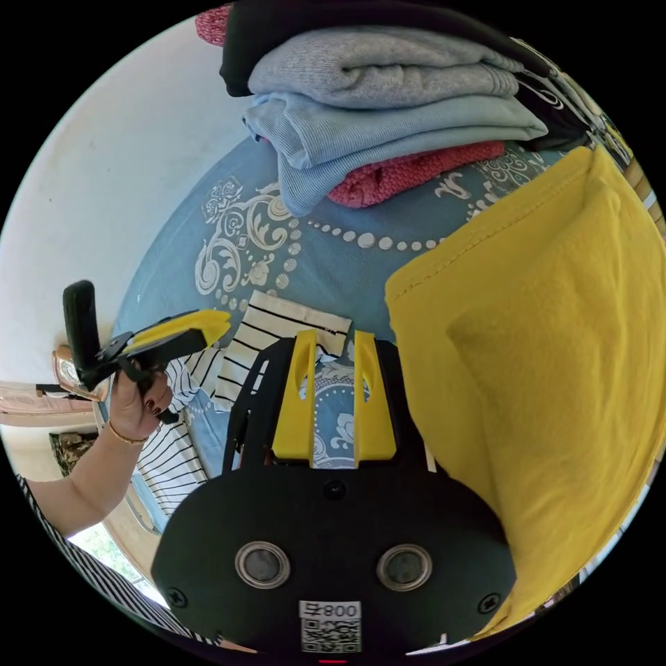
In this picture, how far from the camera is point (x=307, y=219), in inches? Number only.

8.6

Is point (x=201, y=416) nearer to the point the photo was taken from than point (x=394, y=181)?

nope

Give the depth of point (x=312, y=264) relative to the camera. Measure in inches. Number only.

8.3

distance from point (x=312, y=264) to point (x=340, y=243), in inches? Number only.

1.5

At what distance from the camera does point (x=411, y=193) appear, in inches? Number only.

7.1

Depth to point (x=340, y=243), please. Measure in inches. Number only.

8.0

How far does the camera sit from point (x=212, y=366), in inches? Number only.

9.2

